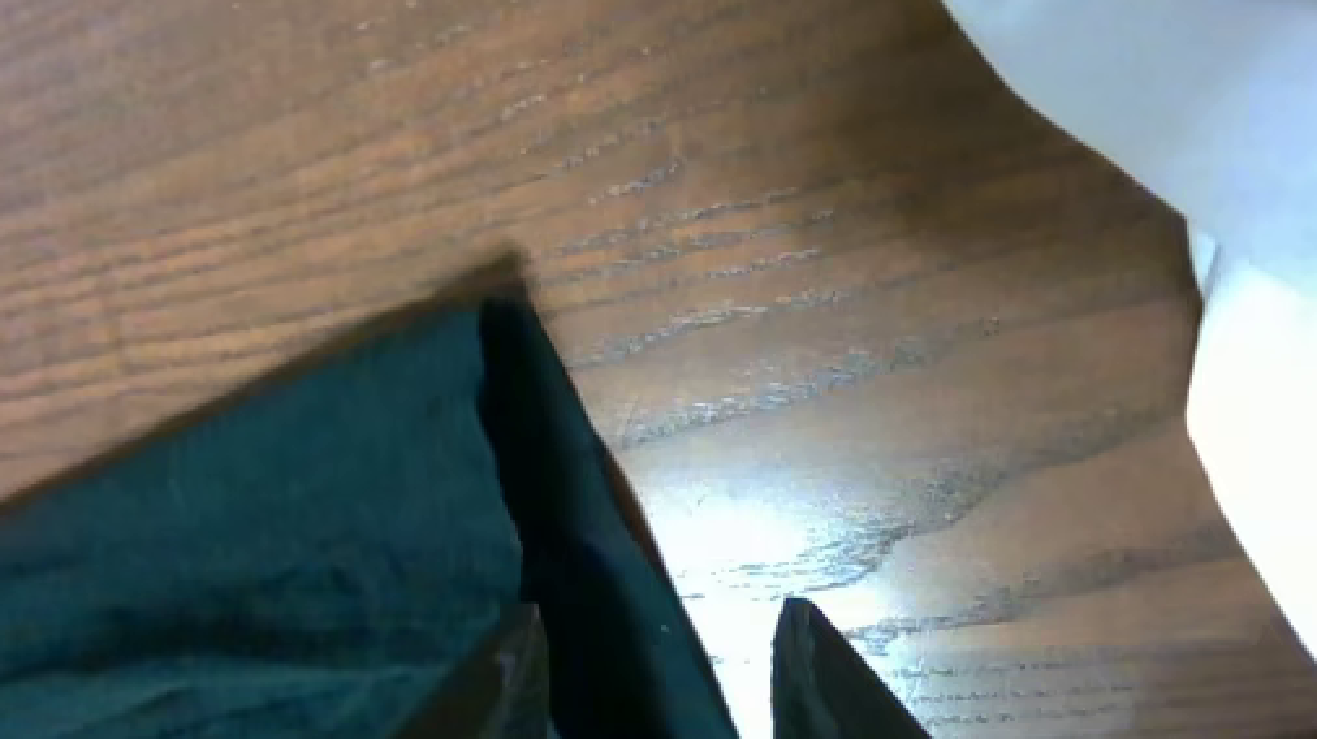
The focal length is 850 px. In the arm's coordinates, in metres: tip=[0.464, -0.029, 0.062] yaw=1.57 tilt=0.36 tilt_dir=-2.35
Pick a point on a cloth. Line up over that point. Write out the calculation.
Cloth: at (1248, 37)
Spot straight below the gripper: (757, 479)
Gap right in the image ≈ 0.061 m
Gap up in the image ≈ 0.070 m
Image right, in the arm's axes = (cos(yaw), sin(yaw)) = (cos(1.57), sin(1.57)) = (0.001, 1.000)
Image up, in the arm's axes = (-sin(yaw), cos(yaw)) = (-1.000, 0.001)
Move = gap right · image right + gap up · image up = 0.061 · (0.001, 1.000) + 0.070 · (-1.000, 0.001) = (-0.070, 0.061) m
Target = tip + move = (0.464, -0.029) + (-0.070, 0.061) = (0.394, 0.032) m
Distance to move = √((-0.070)² + 0.061²) = 0.093 m
Lined up before the move (within 0.02 m)? 0.093 ≥ 0.02, so no
